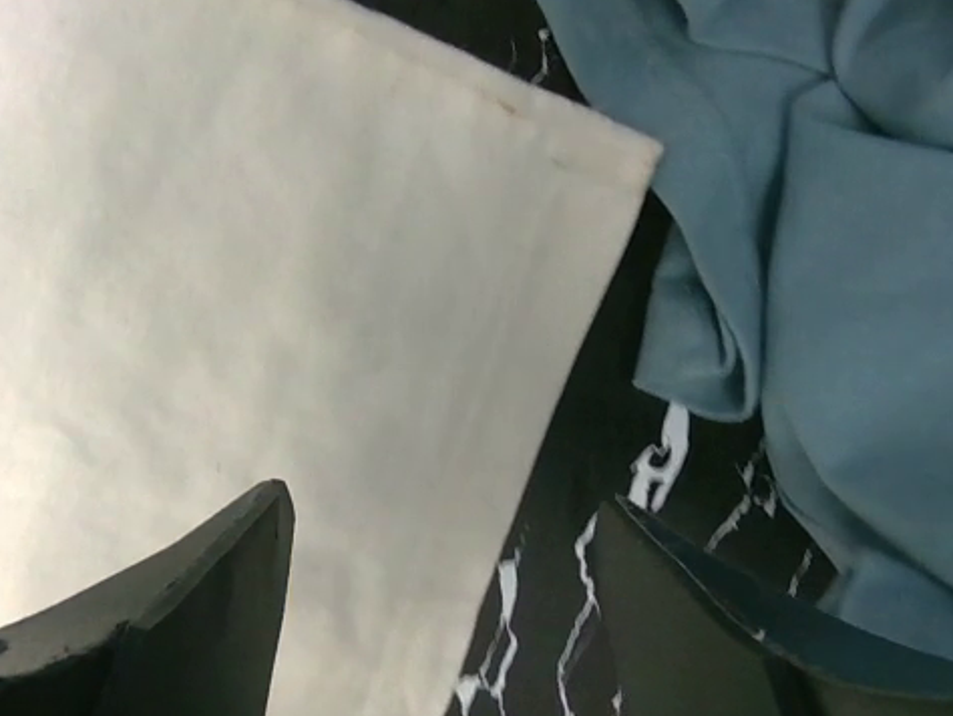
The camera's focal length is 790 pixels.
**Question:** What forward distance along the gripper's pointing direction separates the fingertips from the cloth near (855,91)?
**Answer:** 8.0 cm

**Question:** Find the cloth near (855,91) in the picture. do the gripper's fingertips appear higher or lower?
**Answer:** Lower

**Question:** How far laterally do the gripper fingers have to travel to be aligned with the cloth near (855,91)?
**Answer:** Right: 9.0 cm

